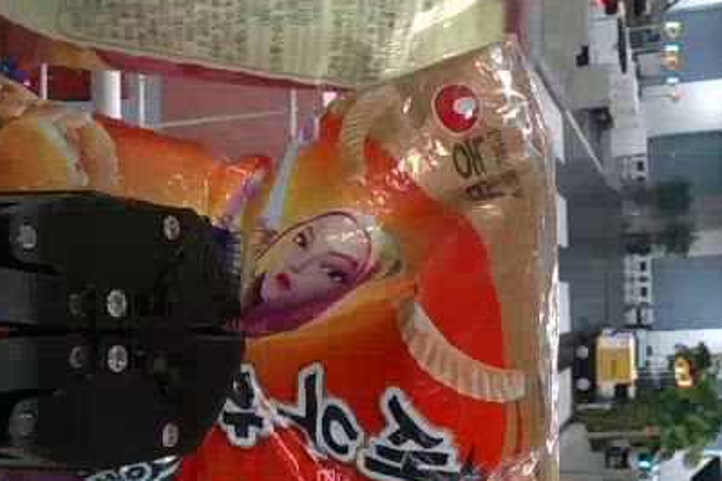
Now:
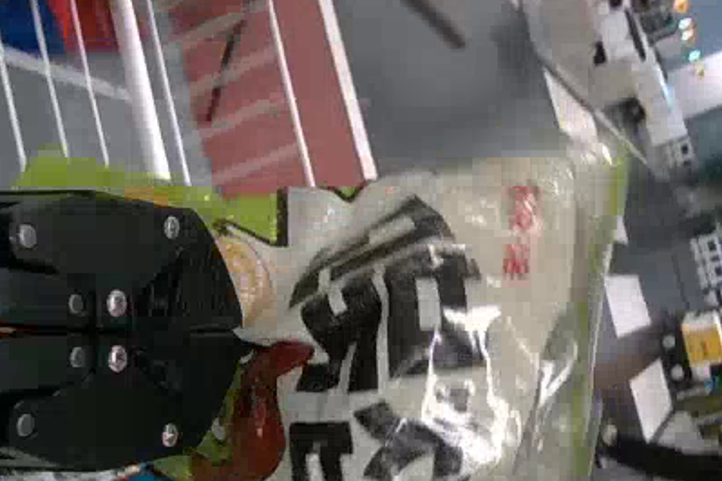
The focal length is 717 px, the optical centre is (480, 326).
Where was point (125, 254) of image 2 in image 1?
on the gripper
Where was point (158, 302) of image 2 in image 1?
on the gripper
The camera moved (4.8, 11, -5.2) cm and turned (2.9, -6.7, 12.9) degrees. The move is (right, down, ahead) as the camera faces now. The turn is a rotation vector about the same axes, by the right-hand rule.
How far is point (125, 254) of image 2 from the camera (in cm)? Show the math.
In image 1: it moves with the camera, so can't triangulate
Depth ≈ 13.0 cm
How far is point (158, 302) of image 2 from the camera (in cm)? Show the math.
In image 1: it moves with the camera, so can't triangulate
Depth ≈ 14.0 cm
